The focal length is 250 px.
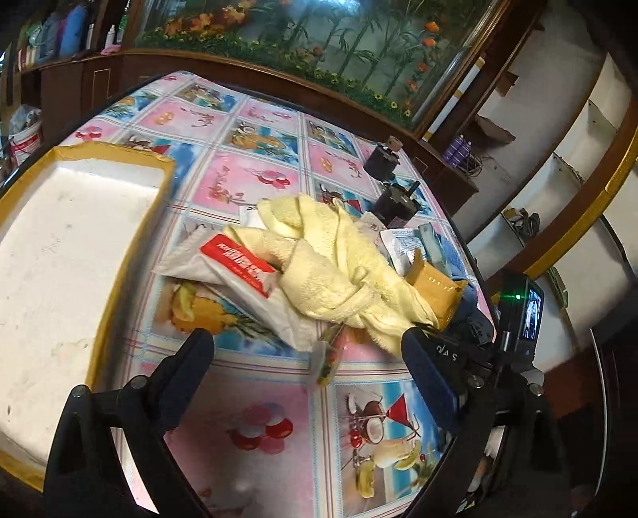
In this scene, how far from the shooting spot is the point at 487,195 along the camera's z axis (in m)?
1.343

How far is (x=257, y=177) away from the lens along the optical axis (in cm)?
31.1

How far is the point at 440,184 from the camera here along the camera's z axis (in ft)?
4.548

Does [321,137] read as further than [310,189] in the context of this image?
Yes

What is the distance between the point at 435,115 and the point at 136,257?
1.638 metres

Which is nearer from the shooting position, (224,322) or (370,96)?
(224,322)

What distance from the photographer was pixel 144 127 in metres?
0.279

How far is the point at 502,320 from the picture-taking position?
6.17 inches

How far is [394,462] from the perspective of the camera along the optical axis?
6.06 inches

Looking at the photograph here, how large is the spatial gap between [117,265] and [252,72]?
1235 mm

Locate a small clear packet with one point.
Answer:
(327, 359)

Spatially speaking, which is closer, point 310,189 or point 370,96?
point 310,189

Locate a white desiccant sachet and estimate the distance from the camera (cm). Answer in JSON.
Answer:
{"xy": [403, 243], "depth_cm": 26.9}

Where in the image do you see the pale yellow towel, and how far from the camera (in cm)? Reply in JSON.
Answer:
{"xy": [339, 271], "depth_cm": 20.3}

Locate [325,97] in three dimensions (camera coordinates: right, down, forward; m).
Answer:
(0.101, -0.863, 1.087)

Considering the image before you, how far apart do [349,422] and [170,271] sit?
183 mm

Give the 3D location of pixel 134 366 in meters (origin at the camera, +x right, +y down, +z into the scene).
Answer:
(-0.120, 0.073, 0.128)

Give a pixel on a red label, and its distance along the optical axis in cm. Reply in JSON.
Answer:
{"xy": [239, 263], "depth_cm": 17.4}

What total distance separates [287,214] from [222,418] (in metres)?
0.194

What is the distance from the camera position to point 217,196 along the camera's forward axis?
26.0 cm

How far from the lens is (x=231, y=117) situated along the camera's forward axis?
1.310 ft
